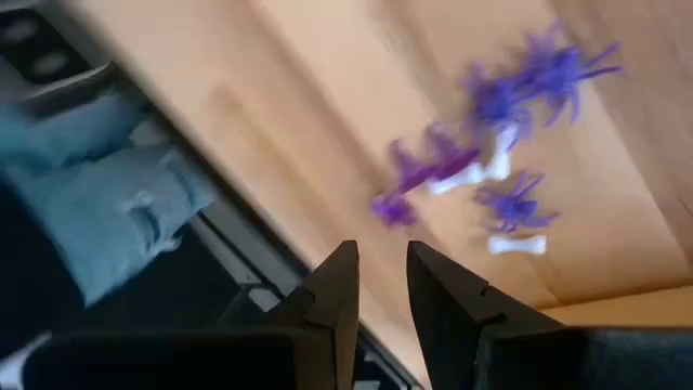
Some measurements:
Measured from the gripper fingertips, where does the purple spider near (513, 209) sit? Use centimetres and the camera axes x right, y down, z forward, and give x, y, z.
Answer:
(5.9, -1.2, 4.2)
